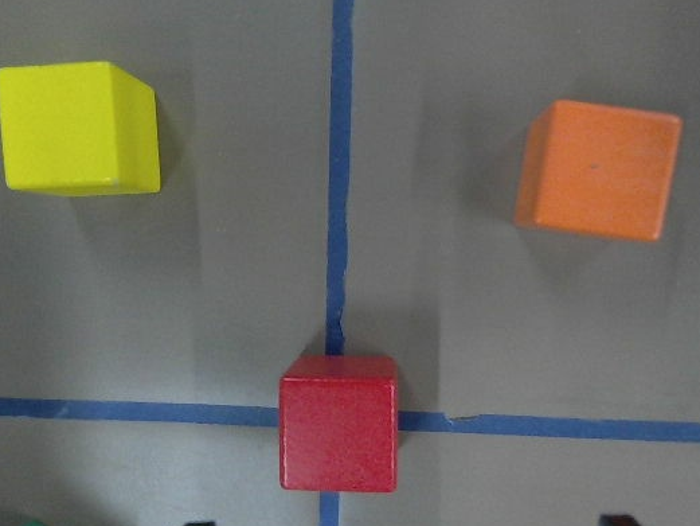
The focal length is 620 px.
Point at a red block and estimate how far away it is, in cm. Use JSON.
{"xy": [337, 400], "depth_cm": 25.5}
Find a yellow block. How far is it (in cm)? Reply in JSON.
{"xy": [78, 121], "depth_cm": 25.0}
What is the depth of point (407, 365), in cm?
30.2
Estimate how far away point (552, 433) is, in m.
0.301
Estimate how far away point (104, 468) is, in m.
0.317
